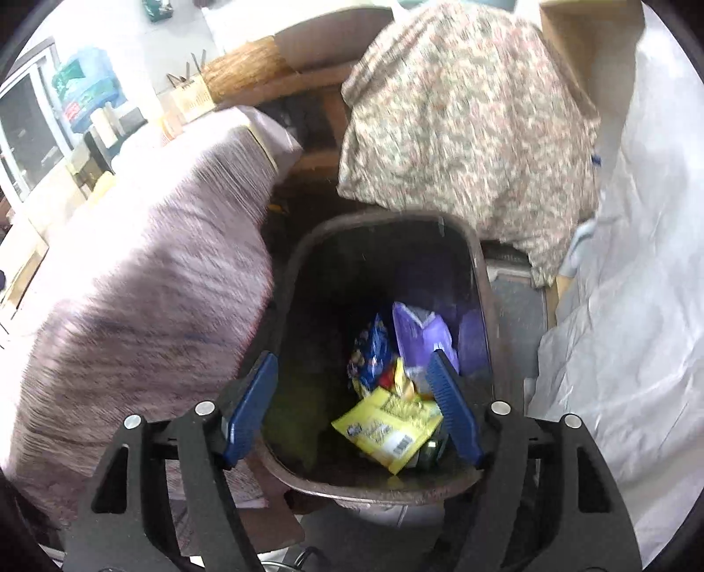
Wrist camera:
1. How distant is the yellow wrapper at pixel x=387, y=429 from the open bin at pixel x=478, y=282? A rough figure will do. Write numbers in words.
twenty-two centimetres
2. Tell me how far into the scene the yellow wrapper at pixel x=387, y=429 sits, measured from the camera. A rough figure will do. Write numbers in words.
thirty-one centimetres
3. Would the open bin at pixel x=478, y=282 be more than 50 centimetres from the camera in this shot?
no
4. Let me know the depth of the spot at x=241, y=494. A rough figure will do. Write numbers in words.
seventeen centimetres
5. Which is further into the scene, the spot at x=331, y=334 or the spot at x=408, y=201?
the spot at x=408, y=201
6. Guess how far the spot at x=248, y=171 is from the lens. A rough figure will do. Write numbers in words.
twenty-four centimetres
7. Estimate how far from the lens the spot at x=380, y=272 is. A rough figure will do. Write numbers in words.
thirty-nine centimetres
